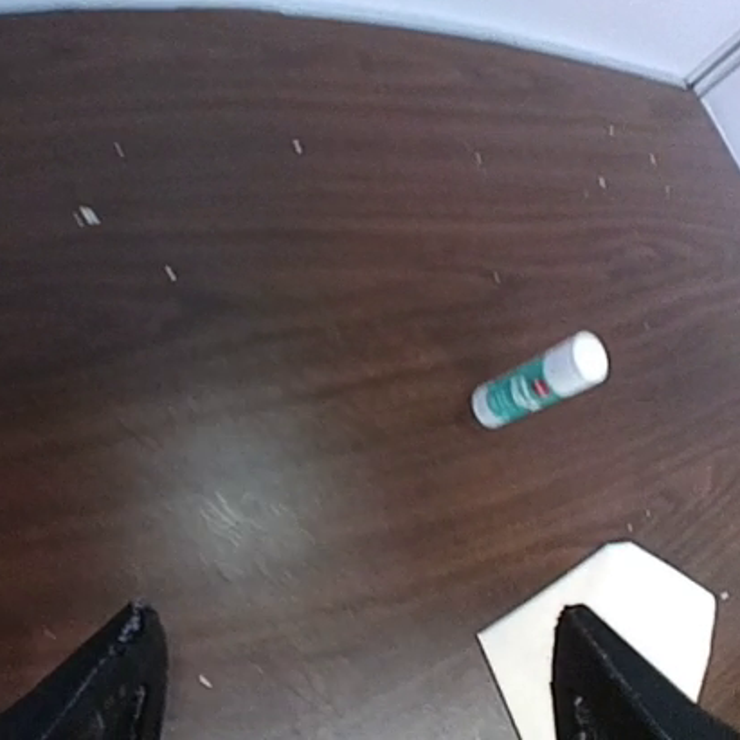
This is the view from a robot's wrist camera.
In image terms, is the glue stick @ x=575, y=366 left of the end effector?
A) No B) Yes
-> A) No
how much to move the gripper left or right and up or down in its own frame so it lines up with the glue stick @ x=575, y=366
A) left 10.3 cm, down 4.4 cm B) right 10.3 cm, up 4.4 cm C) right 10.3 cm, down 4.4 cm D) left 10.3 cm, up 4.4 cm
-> C) right 10.3 cm, down 4.4 cm
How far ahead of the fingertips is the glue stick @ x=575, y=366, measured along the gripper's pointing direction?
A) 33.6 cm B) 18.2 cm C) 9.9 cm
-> B) 18.2 cm
